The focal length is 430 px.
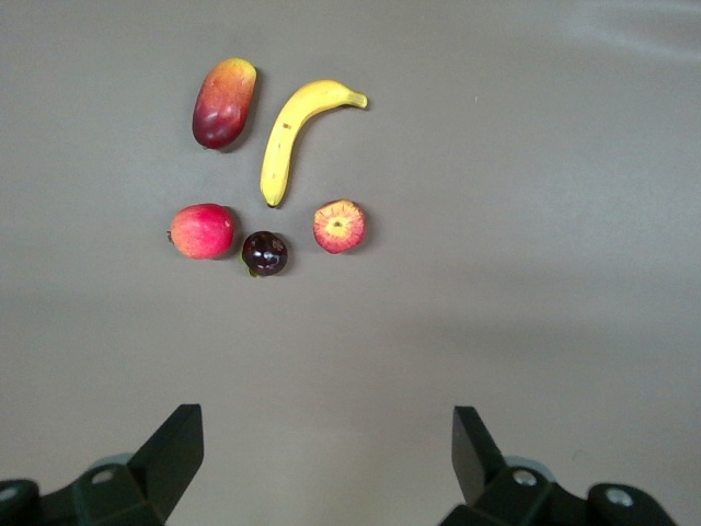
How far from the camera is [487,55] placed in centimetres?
55.9

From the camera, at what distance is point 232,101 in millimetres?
532

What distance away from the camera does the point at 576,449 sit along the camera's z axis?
61.3 cm

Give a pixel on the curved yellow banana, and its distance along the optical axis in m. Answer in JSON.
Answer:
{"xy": [292, 137], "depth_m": 0.551}

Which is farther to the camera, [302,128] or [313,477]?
[313,477]

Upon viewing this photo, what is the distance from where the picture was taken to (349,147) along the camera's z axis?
0.581 meters

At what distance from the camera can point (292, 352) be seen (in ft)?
2.022

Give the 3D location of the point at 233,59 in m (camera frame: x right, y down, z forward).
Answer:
(-0.153, -0.265, 0.537)

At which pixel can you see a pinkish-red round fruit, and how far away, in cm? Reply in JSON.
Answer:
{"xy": [203, 229], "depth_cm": 53.4}

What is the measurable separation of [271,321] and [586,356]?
452 mm

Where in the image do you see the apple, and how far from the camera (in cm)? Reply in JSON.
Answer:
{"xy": [338, 225], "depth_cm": 52.9}

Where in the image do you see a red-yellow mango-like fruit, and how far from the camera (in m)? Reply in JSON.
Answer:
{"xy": [222, 104], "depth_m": 0.528}

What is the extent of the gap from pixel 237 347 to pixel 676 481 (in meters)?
0.667

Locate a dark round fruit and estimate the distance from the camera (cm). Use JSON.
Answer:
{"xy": [264, 251], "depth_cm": 54.8}

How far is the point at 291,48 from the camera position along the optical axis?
56.9 centimetres

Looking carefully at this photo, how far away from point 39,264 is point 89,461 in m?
0.310

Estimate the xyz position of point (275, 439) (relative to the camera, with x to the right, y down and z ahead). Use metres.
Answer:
(-0.117, 0.258, 0.633)

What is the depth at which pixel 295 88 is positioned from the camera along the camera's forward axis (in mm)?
575

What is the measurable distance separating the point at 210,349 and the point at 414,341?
0.297 meters

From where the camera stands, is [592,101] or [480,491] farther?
[592,101]

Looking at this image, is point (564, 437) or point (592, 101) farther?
point (564, 437)

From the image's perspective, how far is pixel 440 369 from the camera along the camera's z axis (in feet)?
2.000
